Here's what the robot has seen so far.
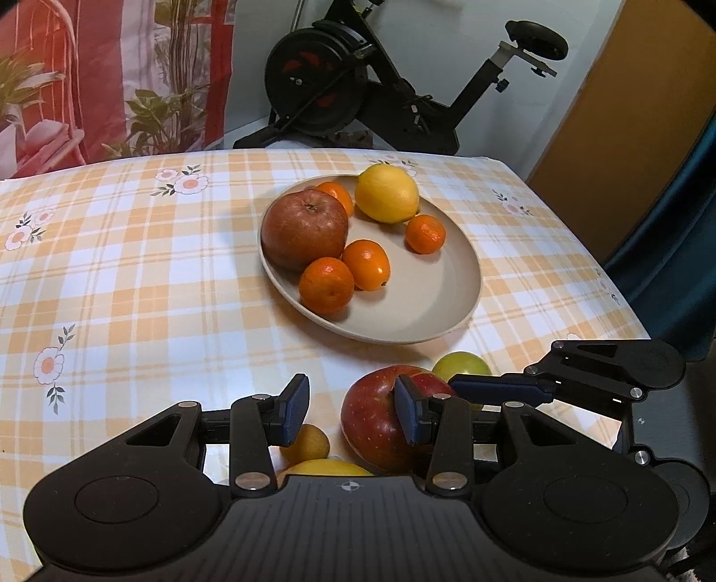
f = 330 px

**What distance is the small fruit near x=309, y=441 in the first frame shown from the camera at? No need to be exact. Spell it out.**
Seventeen centimetres

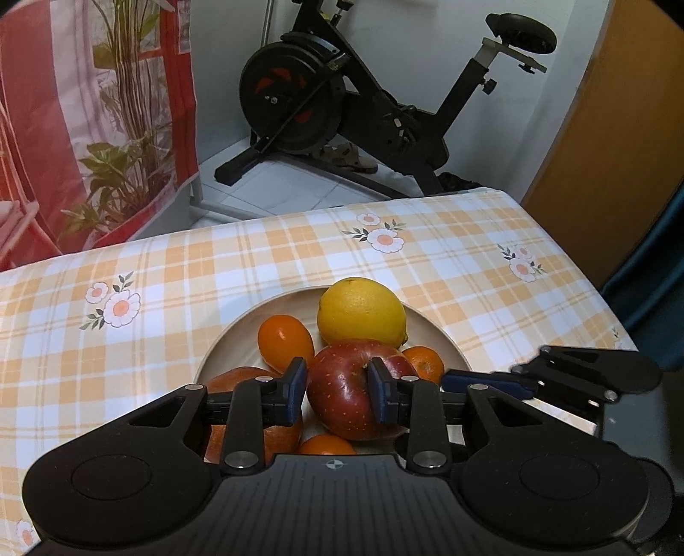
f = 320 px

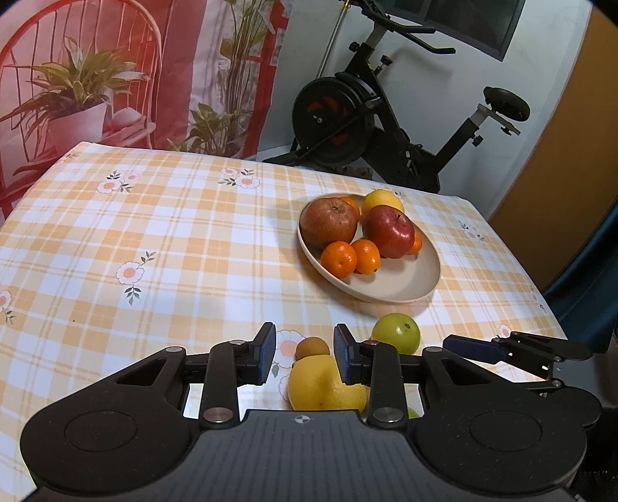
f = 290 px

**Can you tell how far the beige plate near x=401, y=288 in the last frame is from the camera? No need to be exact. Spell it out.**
Thirty-four centimetres

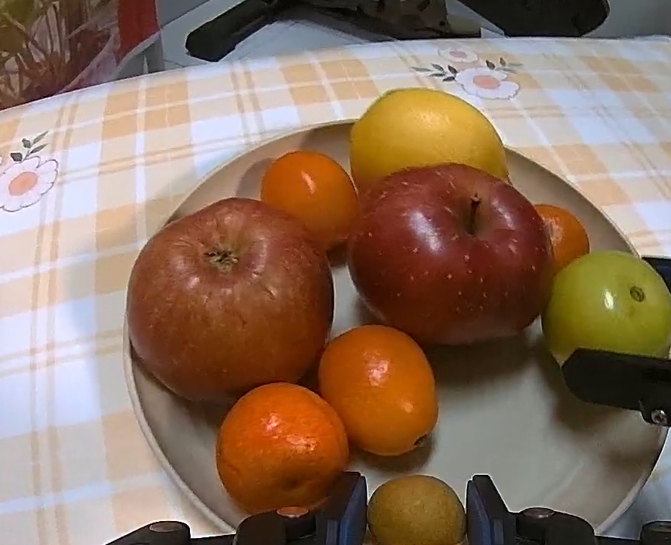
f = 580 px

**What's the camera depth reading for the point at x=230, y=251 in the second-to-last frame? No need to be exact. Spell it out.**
Thirty-two centimetres

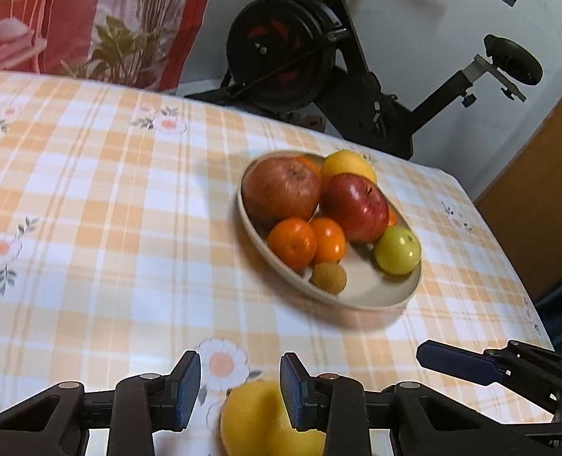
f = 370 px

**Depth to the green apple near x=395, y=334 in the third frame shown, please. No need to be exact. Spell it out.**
Twenty-four centimetres

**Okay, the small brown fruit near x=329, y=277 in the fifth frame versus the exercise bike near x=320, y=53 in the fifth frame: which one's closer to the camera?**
The small brown fruit

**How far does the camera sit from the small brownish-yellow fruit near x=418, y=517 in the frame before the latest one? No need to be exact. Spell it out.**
Fourteen centimetres

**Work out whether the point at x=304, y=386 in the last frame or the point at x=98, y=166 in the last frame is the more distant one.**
The point at x=98, y=166 in the last frame

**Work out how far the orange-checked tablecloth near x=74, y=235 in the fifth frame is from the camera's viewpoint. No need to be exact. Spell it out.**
Twenty-four centimetres

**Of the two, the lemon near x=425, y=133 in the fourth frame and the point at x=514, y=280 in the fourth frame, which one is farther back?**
The lemon near x=425, y=133 in the fourth frame

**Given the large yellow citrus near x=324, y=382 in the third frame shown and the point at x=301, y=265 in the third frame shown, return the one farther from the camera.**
The point at x=301, y=265 in the third frame shown

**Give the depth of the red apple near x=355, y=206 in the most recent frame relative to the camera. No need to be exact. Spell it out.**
Thirty-two centimetres

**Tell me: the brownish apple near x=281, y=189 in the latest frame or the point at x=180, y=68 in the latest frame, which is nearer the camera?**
The brownish apple near x=281, y=189 in the latest frame

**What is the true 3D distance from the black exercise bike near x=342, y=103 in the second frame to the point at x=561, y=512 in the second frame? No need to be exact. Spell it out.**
One hundred eighteen centimetres

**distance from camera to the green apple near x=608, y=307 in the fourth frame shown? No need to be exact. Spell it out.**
Seventeen centimetres

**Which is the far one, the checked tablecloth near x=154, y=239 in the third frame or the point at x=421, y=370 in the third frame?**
The checked tablecloth near x=154, y=239 in the third frame

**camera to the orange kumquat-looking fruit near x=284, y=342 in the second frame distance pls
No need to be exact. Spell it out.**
Twenty centimetres

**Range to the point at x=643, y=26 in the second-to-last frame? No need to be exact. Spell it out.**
One hundred eleven centimetres

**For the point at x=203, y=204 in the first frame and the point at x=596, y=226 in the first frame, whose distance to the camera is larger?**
The point at x=596, y=226 in the first frame

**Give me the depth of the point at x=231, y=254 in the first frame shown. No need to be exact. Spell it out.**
Twenty-seven centimetres

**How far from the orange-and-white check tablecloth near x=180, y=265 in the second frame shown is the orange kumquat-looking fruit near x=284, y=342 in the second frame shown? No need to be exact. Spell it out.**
Fifteen centimetres

